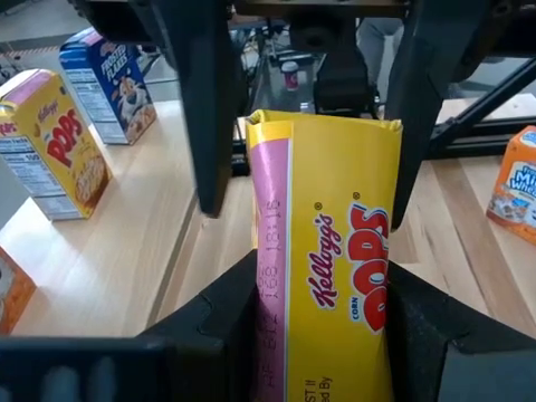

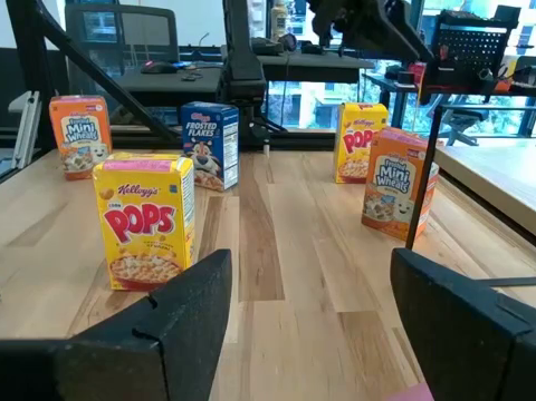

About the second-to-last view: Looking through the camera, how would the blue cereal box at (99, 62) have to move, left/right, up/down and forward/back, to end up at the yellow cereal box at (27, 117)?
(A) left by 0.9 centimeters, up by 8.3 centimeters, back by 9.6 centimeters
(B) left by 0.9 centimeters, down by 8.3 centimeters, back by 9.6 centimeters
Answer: B
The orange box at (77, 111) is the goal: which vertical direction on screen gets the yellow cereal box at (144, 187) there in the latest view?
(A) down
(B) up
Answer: B
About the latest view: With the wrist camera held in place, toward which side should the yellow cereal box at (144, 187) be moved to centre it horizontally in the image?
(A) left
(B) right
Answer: B
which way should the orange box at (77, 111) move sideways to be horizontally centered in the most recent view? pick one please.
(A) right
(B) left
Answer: A
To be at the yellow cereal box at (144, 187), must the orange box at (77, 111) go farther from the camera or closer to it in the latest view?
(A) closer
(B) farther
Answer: A
